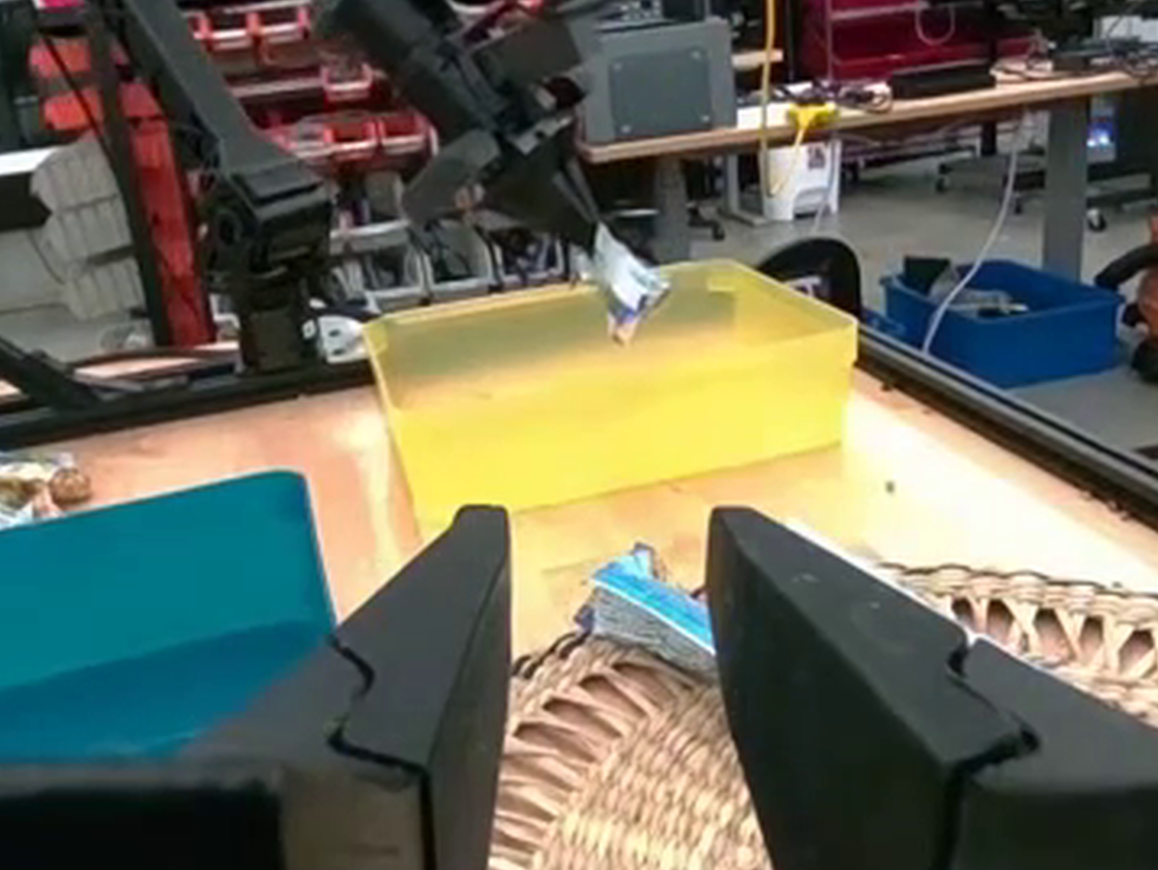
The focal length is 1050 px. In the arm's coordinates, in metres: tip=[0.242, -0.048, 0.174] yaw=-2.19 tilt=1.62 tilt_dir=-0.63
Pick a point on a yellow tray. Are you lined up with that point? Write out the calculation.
Yellow tray: pixel (545, 415)
Going straight down, the gripper lands: below the picture
Error right in the picture ≈ -0.008 m
Error up in the picture ≈ 0.391 m
Picture right, in the arm's axes = (cos(yaw), sin(yaw)) = (cos(-2.19), sin(-2.19)) = (-0.580, -0.814)
Picture up, in the arm's axes = (-sin(yaw), cos(yaw)) = (0.814, -0.580)
Move = error right · picture right + error up · picture up = -0.008 · (-0.580, -0.814) + 0.391 · (0.814, -0.580) = (0.323, -0.220) m
Target = tip + move = (0.242, -0.048) + (0.323, -0.220) = (0.565, -0.268) m
Distance to move = √(0.323² + (-0.220)²) = 0.391 m
Lined up (within 0.02 m)? 0.391 ≥ 0.02, so no
